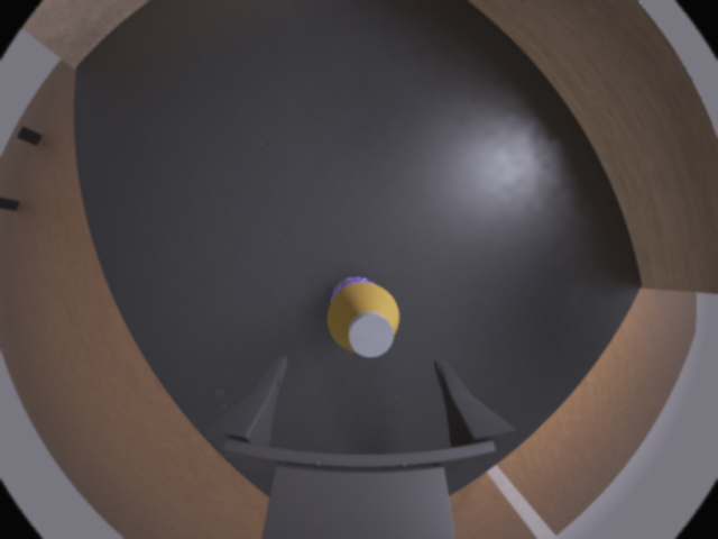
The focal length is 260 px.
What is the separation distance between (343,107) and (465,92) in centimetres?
23.1

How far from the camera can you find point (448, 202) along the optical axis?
369mm

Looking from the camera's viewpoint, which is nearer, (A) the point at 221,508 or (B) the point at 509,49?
(B) the point at 509,49

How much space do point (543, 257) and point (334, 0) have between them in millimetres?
698

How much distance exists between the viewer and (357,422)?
362 mm

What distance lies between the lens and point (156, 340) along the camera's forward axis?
33.5cm

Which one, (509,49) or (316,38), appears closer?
(316,38)

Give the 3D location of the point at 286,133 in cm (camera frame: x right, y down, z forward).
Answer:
(-11.2, -21.0, 34.9)

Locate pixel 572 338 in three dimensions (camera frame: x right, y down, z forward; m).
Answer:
(0.446, 0.144, 0.395)

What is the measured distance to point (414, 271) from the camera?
36.6 cm

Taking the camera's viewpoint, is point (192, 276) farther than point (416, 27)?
No

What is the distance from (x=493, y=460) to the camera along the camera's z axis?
38.6cm

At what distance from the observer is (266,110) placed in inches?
13.60

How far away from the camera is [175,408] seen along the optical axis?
101.4 centimetres

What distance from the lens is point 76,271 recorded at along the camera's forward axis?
944 mm

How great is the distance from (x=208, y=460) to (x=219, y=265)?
1475 millimetres

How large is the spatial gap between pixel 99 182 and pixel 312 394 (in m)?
0.60
